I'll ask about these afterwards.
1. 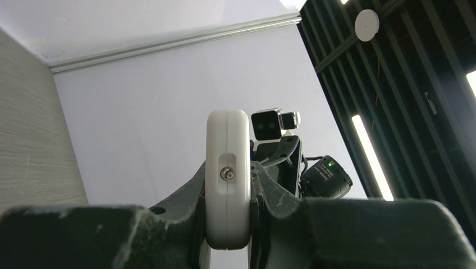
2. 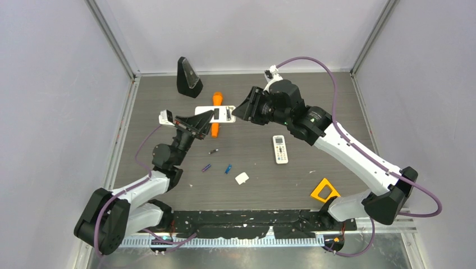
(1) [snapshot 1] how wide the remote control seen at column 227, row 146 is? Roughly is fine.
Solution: Roughly 17 millimeters
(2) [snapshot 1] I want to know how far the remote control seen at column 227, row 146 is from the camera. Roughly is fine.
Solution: Roughly 91 millimeters
